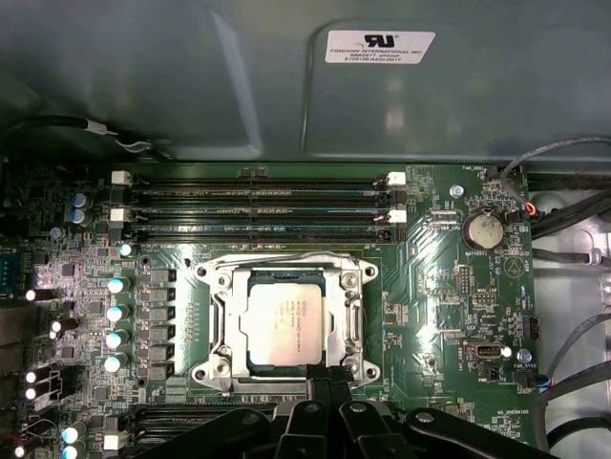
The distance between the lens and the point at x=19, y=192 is 0.211 m.
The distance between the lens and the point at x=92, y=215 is 0.212 m.
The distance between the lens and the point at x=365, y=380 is 0.207 m.
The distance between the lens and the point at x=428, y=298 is 0.214 m.
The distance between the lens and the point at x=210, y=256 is 0.213 m.
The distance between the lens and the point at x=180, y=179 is 0.214 m.
